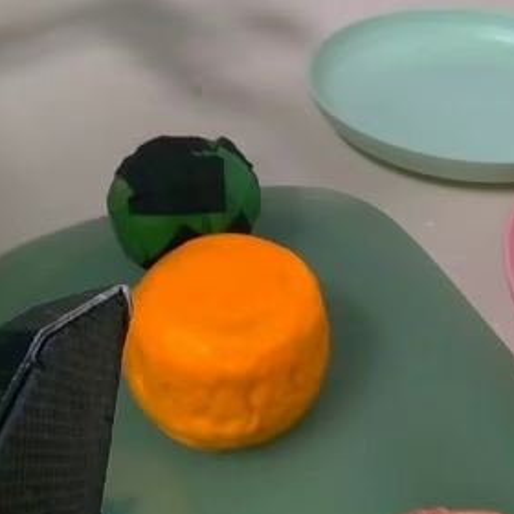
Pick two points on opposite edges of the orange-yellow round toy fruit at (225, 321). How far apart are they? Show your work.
Physical size ≈ 6.9 cm
Endpoints: (225, 235), (225, 448)
Apparent size = 448 - 235 = 213 px
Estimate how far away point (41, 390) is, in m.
0.072
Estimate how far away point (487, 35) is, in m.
0.496
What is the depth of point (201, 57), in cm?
49.0
